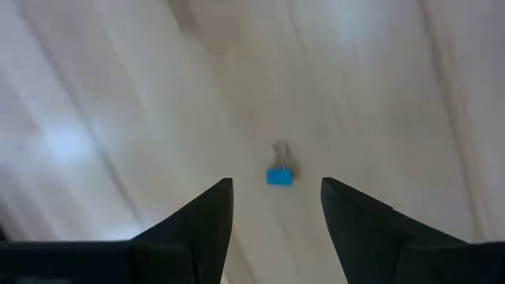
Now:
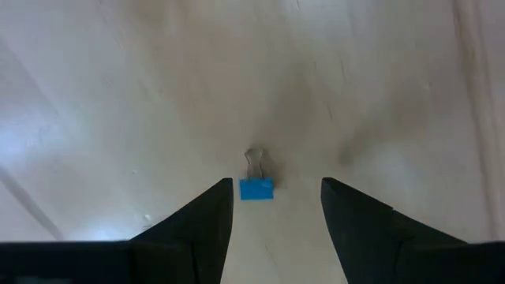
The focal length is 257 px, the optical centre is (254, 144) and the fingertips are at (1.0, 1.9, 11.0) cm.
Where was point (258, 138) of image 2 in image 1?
[281, 136]
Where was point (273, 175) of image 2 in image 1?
[292, 166]
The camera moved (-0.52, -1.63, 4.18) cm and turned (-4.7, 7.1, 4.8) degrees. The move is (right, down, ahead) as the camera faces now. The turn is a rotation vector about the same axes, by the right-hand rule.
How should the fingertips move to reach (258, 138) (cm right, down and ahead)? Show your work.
Match in image 1: (281, 136)
Lens distortion: small
Without the rotation = (281, 136) rotated by (4.7, -7.1, -4.8) degrees = (247, 114)
Shift in y = 114 - 138 = -24 px
Pixels from centre = 114 - 144 = -30 px
Depth = (focal length · move down - pixels from centre · move ahead) / shift = (257 · (-1.63) - (-30) · 4.18) / (-24) = (-418.91 - (-125.4)) / (-24) = -293.51 / (-24) = 12.2 cm
Right of the camera = (x - centre x) · depth / focal length = (258 - 254) · 12.2 / 257 = 0.2 cm
Down from the camera = (y - centre y) · depth / focal length = (138 - 144) · 12.2 / 257 = -0.3 cm
Offset = (right, down, depth) - fingertips = (0.2, -0.3, 12.2) - (1.0, 1.9, 11.0) = (-0.8, -2.2, 1.2) cm
Between the fingers? no
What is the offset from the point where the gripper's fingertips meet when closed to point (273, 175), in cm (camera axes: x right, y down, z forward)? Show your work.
Match in image 1: (292, 166)
Lens distortion: small
Without the rotation = (292, 166) rotated by (4.7, -7.1, -4.8) degrees = (261, 143)
Shift in y = 143 - 175 = -32 px
Pixels from centre = 143 - 144 = -1 px
Depth = (focal length · move down - pixels from centre · move ahead) / shift = (257 · (-1.63) - (-1) · 4.18) / (-32) = (-418.91 - (-4.18)) / (-32) = -414.73 / (-32) = 13.0 cm
Right of the camera = (x - centre x) · depth / focal length = (273 - 254) · 13.0 / 257 = 1.0 cm
Down from the camera = (y - centre y) · depth / focal length = (175 - 144) · 13.0 / 257 = 1.6 cm
Offset = (right, down, depth) - fingertips = (1.0, 1.6, 13.0) - (1.0, 1.9, 11.0) = (0.0, -0.3, 2.0) cm
Between the fingers? no
